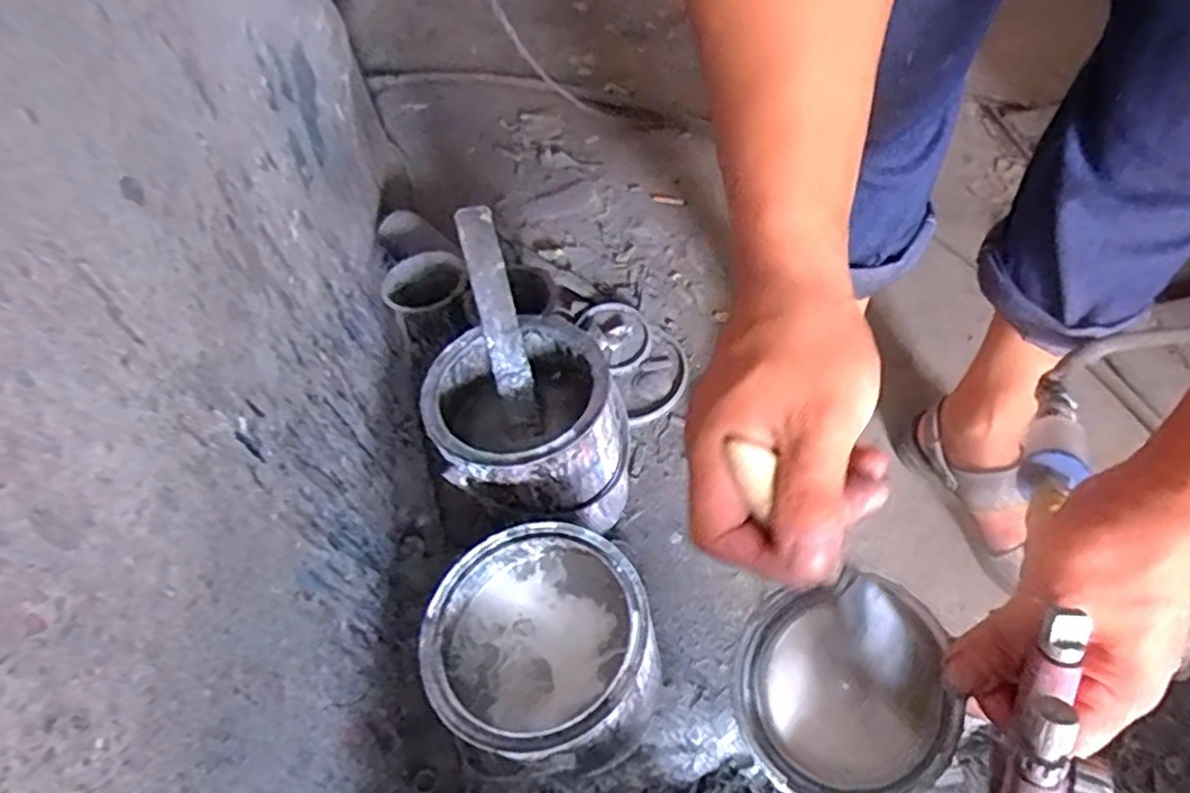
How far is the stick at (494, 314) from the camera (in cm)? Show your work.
Edge pixels: (470, 206), (519, 400)
Real size ≈ 18.3 cm
Size in the image = √((519 - 470)² + (400 - 206)²) = 200 px
Focal length ≈ 710 px
Depth = focal length · real size / size in the image = 710 · 18.3 / 200 = 65.0 cm
